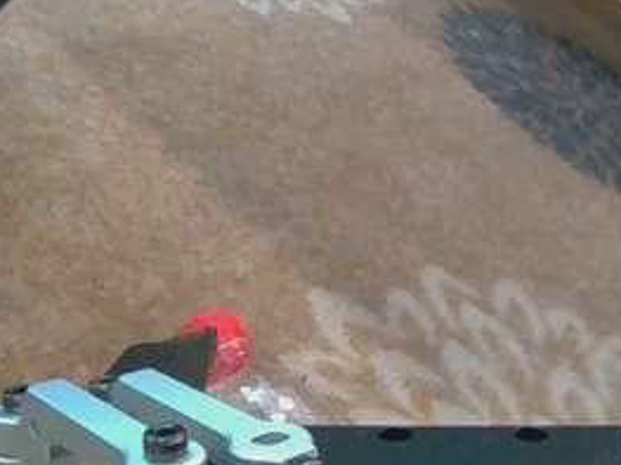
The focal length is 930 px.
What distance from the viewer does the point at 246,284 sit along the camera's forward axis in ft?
1.64

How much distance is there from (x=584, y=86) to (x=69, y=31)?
0.61 metres

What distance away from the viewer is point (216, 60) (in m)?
0.67

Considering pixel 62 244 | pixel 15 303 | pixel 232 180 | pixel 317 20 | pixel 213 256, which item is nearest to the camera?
pixel 15 303

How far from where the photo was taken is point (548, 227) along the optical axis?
0.70 m

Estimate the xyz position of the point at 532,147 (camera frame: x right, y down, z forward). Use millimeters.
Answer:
(198, -76, 810)

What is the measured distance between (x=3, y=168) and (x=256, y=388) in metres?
0.17

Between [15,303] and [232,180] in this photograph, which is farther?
[232,180]

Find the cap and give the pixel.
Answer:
[232,338]

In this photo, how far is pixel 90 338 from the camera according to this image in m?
0.43

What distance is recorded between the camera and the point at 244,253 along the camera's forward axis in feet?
1.70

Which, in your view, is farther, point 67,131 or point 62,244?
point 67,131

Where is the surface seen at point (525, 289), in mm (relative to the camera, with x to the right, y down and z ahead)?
(145, 37, 621)

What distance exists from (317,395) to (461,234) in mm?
221

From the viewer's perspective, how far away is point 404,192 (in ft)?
2.12

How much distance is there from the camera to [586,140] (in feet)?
2.91

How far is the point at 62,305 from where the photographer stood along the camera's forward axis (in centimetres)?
43.3

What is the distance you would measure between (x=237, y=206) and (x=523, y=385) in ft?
0.64
